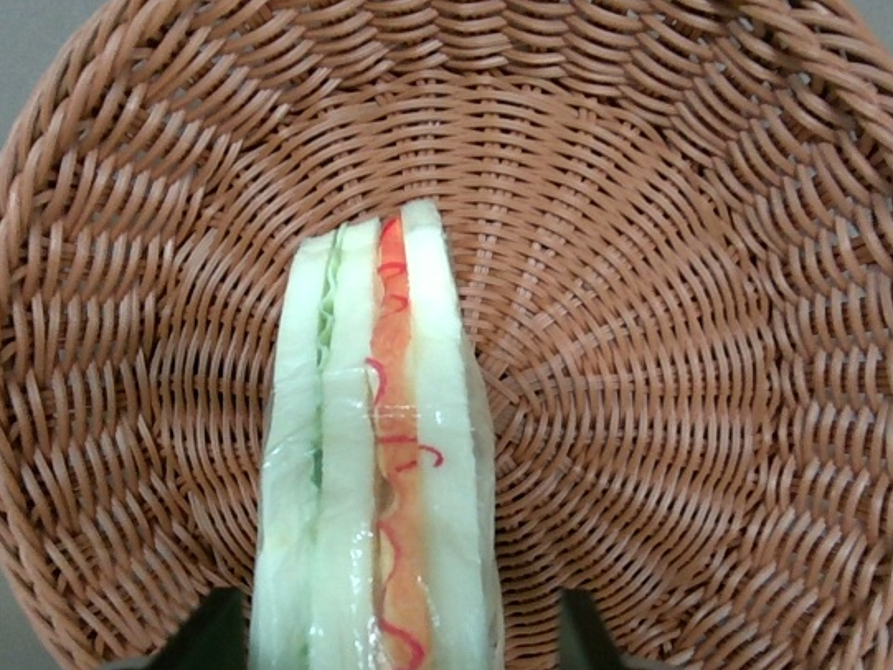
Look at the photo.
Operator: Please state the horizontal and vertical adjustment that aligns the gripper's axis with the basket @ (712,329). I need it in inches. Round it.
Robot: 4 to the right; 3 up
Operator: Is the sandwich @ (375,494) inside 3 in of the manipulator's finger tips? (Y/N)
Robot: Y.
Operator: Estimate the camera's range to the basket @ (712,329). I need it in inches. Round it. Leave out the unit.
Robot: 8
